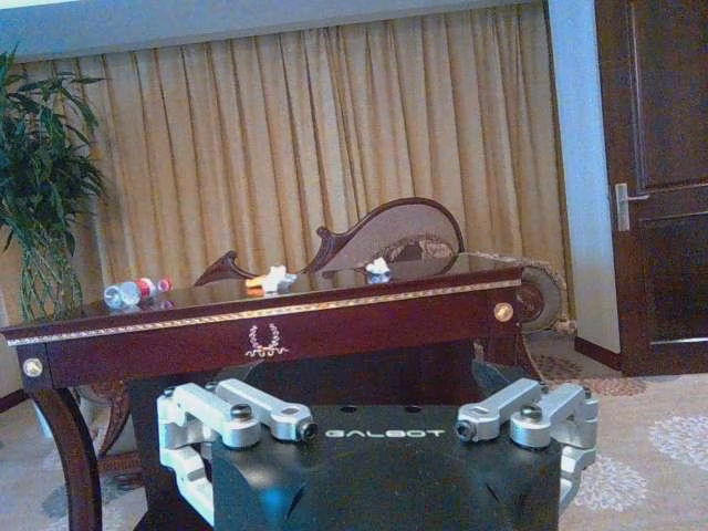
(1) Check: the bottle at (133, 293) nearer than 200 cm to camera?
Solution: yep
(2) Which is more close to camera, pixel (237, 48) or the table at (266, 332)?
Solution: the table at (266, 332)
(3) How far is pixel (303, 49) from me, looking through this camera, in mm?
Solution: 3004 mm
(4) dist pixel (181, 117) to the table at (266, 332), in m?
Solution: 2.591 m
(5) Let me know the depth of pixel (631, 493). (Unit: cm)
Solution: 137.4 cm
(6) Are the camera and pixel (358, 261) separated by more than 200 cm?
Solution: yep
